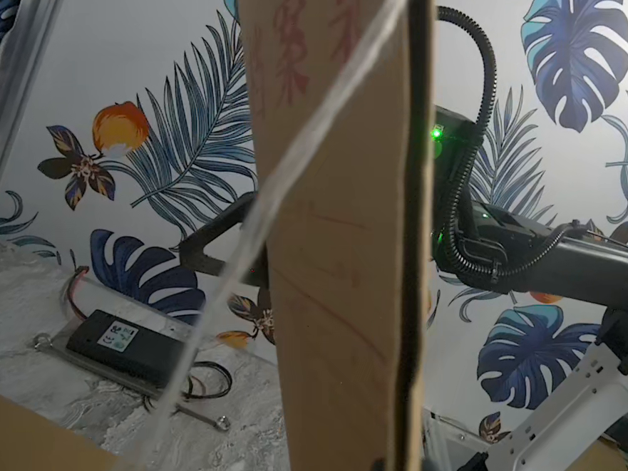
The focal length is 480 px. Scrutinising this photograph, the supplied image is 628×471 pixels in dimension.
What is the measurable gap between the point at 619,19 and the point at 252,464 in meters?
0.762

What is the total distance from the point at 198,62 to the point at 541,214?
57.1cm

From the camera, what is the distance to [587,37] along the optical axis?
2.083 feet

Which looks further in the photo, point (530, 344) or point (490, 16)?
point (530, 344)

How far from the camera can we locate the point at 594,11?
0.623m

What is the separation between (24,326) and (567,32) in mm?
807

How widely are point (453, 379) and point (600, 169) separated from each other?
16.94 inches

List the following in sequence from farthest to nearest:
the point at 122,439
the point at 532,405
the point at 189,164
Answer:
the point at 532,405, the point at 189,164, the point at 122,439

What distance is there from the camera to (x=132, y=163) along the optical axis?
0.802m

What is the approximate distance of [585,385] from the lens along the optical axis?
0.495 m

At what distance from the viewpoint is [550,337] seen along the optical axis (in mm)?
796

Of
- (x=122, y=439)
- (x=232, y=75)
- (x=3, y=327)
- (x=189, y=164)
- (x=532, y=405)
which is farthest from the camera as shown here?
(x=532, y=405)

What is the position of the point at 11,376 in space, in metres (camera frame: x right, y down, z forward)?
(-0.312, 0.140, 0.596)

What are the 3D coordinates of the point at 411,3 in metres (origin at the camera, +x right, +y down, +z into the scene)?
(0.013, -0.029, 0.062)

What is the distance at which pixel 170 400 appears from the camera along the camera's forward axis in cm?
61.2

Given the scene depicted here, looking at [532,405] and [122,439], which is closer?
[122,439]

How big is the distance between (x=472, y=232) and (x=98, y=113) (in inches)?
24.20

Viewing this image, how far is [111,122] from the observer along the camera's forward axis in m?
0.786

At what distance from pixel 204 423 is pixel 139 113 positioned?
0.429 metres

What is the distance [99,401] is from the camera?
61.6 centimetres

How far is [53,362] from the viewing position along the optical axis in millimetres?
634

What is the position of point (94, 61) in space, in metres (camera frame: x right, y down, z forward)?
(-0.304, -0.237, 0.760)

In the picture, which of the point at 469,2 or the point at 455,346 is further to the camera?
the point at 455,346
